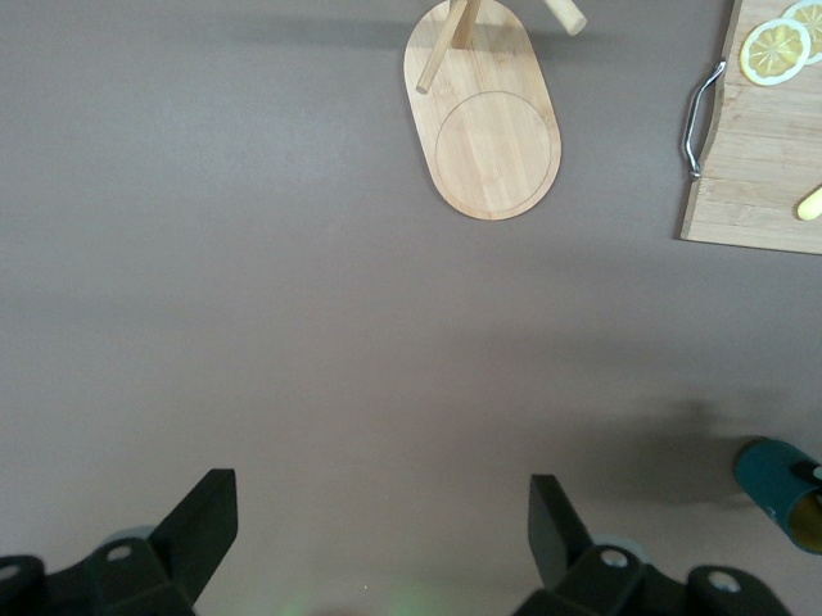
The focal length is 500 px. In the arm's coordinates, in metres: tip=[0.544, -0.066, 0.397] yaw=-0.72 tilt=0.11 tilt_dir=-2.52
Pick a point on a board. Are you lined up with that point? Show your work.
Board: pixel (486, 121)
Going straight down, the gripper lands at: (415, 297)
Error right in the picture ≈ 0.076 m
Error up in the picture ≈ 0.184 m
Picture right, in the arm's axes = (cos(yaw), sin(yaw)) = (cos(-0.72), sin(-0.72)) = (0.752, -0.659)
Picture up, in the arm's axes = (-sin(yaw), cos(yaw)) = (0.659, 0.752)
Move = error right × picture right + error up × picture up = 0.076 × (0.752, -0.659) + 0.184 × (0.659, 0.752) = (0.178, 0.088) m
New position = tip + move = (0.544, -0.066) + (0.178, 0.088) = (0.722, 0.022) m
Length of the move = √(0.178² + 0.088²) = 0.199 m
Lined up (within 0.02 m)? 0.199 ≥ 0.02, so no
